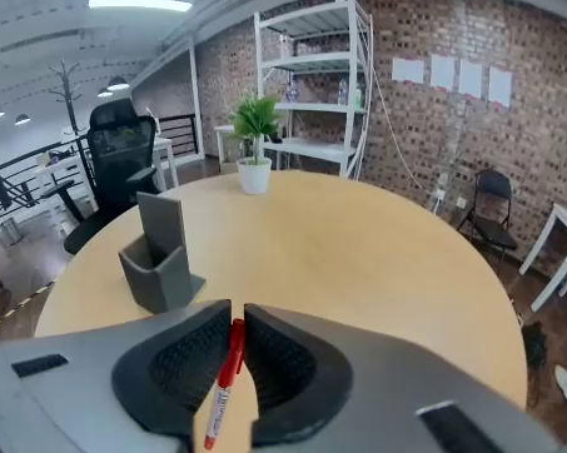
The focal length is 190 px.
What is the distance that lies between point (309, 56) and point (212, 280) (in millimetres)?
1769

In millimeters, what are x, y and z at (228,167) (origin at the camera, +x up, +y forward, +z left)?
(807, 2391, 729)

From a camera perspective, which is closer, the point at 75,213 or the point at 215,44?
the point at 75,213

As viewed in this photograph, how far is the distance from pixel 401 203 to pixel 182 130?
387.7cm

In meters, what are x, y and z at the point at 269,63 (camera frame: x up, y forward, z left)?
(1.525, 1.418, 0.061)

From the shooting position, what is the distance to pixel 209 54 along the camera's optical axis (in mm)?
2291

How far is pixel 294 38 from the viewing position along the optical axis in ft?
4.998

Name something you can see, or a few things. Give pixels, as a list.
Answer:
- potted plant [254,149]
- red marker [222,379]

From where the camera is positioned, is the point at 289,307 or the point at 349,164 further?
the point at 349,164

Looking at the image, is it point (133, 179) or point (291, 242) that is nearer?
point (291, 242)

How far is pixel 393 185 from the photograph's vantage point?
1889mm

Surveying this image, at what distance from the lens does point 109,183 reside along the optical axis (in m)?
0.847

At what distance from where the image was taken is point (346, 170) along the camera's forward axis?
1572mm

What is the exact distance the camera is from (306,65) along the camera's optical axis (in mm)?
1460

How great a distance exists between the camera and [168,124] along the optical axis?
2901mm

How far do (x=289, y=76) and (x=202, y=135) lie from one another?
89.44 inches

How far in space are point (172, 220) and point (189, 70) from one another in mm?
4135

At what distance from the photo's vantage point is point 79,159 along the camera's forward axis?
3.865ft
